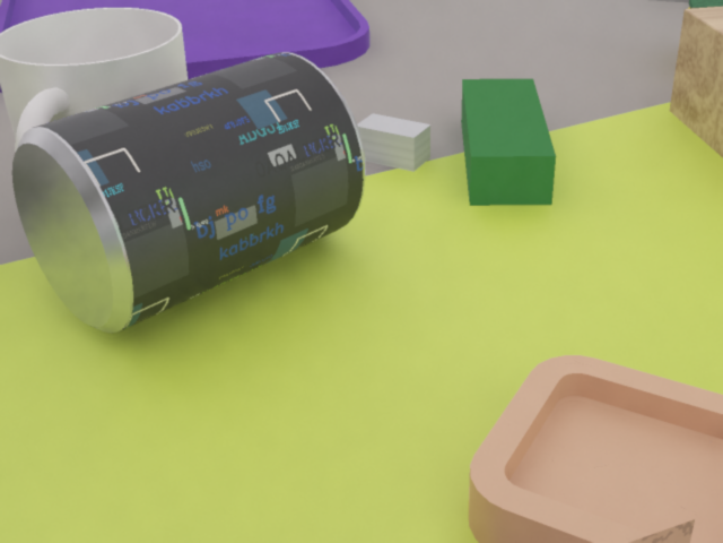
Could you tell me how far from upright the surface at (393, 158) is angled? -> around 0 deg
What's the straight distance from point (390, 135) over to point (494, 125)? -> around 4.8 centimeters
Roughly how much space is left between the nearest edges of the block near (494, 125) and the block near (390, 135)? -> around 1.6 centimeters
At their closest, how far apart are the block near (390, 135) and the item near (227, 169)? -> around 5.5 centimeters
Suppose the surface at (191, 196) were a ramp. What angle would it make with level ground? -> around 66 deg
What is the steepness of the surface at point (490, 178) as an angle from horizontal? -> around 90 deg
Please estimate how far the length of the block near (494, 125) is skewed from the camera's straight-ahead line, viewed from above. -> around 4 deg
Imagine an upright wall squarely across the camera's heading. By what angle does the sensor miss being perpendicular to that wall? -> around 59 deg
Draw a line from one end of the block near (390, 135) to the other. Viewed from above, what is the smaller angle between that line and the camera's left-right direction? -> around 30 deg
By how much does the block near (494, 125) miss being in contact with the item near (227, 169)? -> around 5.7 centimeters
